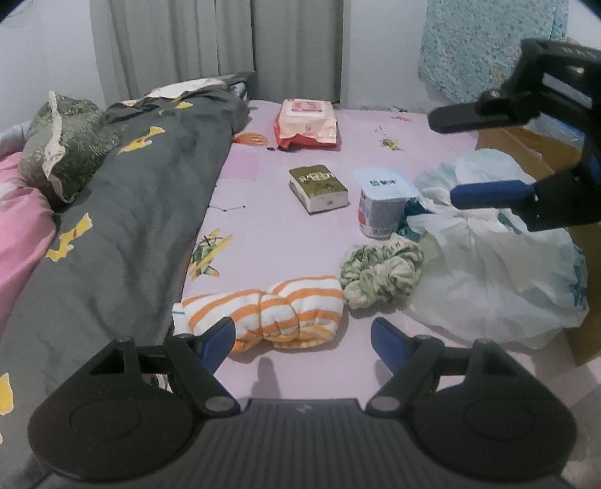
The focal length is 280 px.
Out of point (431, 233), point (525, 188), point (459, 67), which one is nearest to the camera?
point (525, 188)

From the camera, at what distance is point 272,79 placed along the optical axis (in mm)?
2079

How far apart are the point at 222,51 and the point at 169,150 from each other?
2.222 meters

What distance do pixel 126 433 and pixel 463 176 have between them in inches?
11.74

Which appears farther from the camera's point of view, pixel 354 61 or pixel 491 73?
pixel 354 61

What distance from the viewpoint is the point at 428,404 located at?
0.183 feet

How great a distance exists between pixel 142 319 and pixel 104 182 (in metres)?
0.214

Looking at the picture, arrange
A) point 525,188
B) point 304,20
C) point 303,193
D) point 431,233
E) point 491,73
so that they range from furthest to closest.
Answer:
point 304,20 → point 491,73 → point 303,193 → point 431,233 → point 525,188

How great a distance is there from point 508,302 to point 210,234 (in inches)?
11.66

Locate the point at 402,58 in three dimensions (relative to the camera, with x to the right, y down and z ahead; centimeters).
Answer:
(75.4, -150.3, 166.4)

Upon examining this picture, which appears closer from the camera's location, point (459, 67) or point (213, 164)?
point (213, 164)

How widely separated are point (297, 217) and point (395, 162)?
0.776ft

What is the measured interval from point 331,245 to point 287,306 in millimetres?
123

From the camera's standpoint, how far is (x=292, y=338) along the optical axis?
0.652 ft

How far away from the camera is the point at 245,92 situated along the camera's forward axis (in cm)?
65.4

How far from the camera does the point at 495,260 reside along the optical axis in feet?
0.627

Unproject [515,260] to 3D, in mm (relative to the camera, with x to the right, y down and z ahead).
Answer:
(170, 4, 179)

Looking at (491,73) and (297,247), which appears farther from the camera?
(491,73)

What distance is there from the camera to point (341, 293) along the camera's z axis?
21.4 cm

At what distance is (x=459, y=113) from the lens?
108 mm

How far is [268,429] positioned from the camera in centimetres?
5.1

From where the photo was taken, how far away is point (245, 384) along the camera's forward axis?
0.645 feet

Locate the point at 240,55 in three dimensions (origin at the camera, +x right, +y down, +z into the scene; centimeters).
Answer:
(-53.0, -167.9, 188.5)
